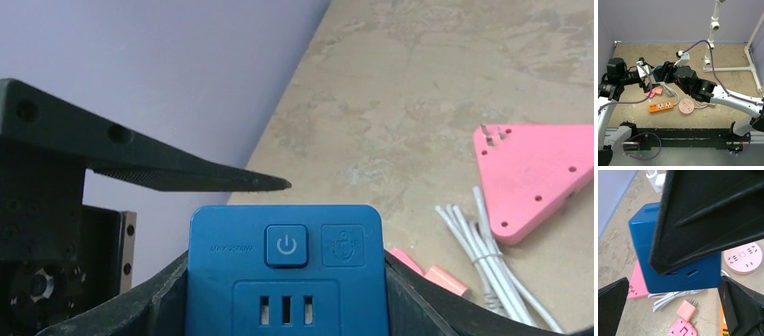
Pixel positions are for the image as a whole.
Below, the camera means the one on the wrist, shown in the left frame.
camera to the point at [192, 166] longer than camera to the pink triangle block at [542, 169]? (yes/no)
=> no
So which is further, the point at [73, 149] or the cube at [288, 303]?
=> the point at [73, 149]
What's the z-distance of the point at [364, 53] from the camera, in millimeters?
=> 675mm
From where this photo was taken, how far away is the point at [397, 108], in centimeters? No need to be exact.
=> 58cm
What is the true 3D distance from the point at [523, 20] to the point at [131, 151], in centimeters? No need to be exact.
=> 55cm
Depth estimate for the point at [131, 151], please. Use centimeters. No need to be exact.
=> 16cm
